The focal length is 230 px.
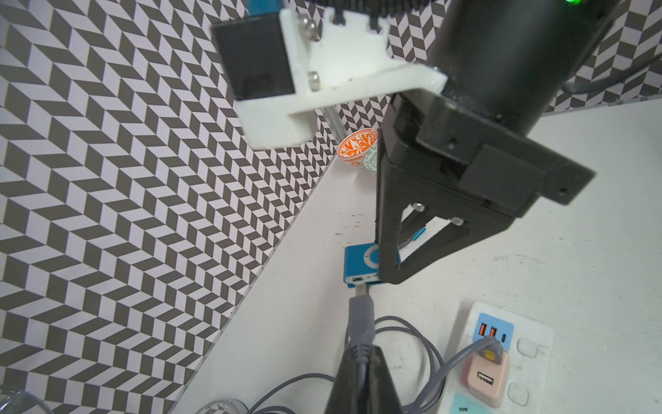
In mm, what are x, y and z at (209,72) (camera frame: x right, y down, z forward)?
(-269, -265, 436)

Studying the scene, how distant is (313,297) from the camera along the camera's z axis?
411mm

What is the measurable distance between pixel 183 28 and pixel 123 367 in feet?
1.733

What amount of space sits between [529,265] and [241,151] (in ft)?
1.770

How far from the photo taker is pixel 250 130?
10.3 centimetres

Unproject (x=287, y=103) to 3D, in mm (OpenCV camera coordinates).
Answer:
(-26, -46, 95)

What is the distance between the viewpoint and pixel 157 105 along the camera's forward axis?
37.7 cm

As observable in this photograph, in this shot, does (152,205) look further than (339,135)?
No

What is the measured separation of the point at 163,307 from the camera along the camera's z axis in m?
0.397

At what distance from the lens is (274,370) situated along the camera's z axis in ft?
1.176

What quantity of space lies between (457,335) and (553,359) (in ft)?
0.299

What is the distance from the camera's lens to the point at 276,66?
0.089 m

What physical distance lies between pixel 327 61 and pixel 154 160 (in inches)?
16.86

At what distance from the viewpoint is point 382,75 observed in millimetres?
83

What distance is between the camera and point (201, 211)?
438mm

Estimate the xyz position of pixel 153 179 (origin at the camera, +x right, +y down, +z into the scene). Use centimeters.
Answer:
(-32.5, -6.5, 37.9)

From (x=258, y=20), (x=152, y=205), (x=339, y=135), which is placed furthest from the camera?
(x=339, y=135)

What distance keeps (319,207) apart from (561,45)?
0.518 m

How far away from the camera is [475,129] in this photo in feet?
0.226

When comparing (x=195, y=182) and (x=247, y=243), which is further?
(x=247, y=243)

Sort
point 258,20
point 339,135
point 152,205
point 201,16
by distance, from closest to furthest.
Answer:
point 258,20, point 152,205, point 201,16, point 339,135

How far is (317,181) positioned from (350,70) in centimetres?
60.9

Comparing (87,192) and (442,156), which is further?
(87,192)
